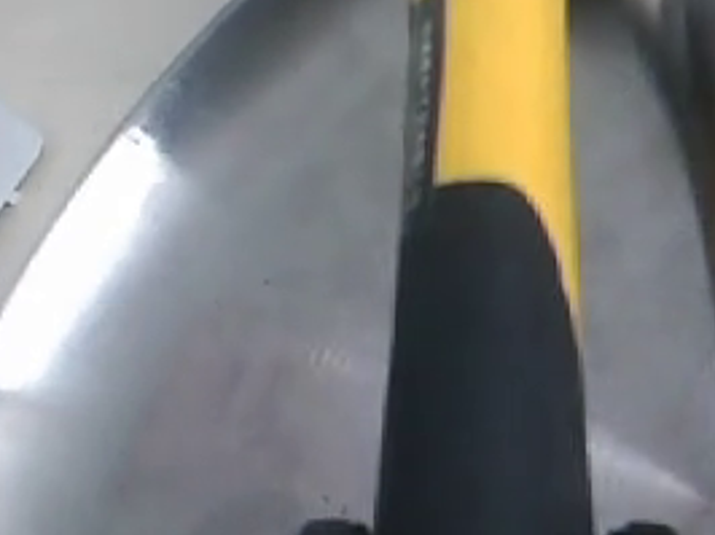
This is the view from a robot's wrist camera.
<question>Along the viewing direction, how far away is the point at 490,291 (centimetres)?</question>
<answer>11.3 centimetres from the camera.</answer>
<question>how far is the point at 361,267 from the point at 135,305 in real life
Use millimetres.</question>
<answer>44 millimetres</answer>
